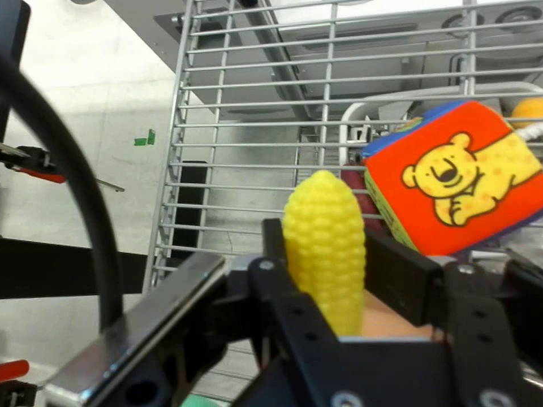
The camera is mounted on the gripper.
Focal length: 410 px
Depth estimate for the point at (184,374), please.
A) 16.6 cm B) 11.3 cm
B
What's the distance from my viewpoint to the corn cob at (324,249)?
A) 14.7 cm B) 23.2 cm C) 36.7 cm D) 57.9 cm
A
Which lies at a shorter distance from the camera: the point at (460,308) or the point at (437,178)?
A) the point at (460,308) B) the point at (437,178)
A
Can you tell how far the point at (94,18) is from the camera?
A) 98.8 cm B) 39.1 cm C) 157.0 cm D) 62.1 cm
C
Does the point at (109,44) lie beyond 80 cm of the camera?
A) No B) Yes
B
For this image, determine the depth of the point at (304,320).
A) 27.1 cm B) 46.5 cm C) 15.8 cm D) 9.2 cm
D
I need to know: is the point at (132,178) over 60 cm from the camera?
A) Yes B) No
A
